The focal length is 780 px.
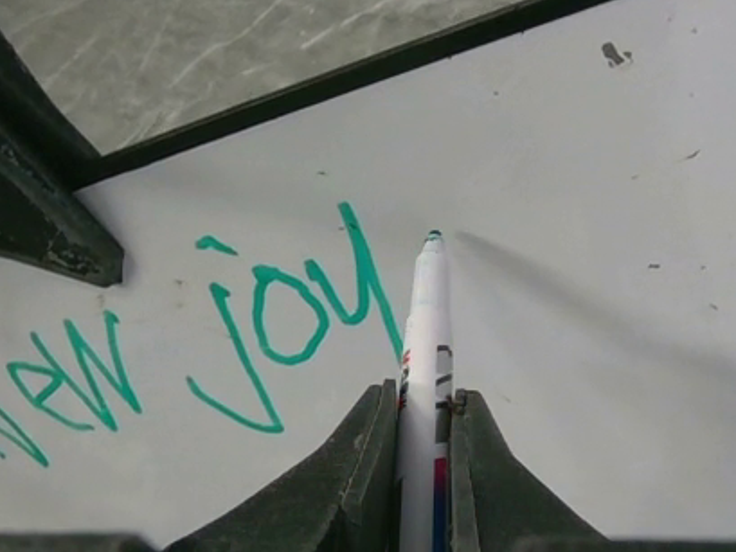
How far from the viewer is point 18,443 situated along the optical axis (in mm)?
277

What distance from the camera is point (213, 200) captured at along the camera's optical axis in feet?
0.692

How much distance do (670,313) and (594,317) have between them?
0.019 meters

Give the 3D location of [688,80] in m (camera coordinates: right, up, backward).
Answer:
(0.069, 0.042, -0.163)

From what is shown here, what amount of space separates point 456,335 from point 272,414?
2.61 inches

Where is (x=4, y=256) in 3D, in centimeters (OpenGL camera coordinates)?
(-9.8, 0.5, -22.5)

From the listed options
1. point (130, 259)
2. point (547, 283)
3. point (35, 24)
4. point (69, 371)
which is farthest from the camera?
point (35, 24)

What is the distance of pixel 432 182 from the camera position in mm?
191

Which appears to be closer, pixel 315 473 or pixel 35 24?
pixel 315 473

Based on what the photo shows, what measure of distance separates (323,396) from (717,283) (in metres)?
0.115

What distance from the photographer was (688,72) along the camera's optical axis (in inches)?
6.39

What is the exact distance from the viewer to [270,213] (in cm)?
20.8

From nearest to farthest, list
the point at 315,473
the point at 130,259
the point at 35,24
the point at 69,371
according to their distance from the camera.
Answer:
1. the point at 315,473
2. the point at 130,259
3. the point at 69,371
4. the point at 35,24

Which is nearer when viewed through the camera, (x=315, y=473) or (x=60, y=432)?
(x=315, y=473)

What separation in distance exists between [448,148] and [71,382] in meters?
0.147

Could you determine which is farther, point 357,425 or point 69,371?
point 69,371

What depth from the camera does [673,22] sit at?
159mm

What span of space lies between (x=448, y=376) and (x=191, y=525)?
0.164m

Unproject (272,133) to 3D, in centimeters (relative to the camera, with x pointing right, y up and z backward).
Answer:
(-2.3, 3.5, -19.7)

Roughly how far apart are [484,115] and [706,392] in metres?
0.094

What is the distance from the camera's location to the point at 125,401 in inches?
10.01

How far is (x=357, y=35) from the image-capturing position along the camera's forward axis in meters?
0.490

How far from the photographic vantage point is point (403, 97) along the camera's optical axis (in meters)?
0.183
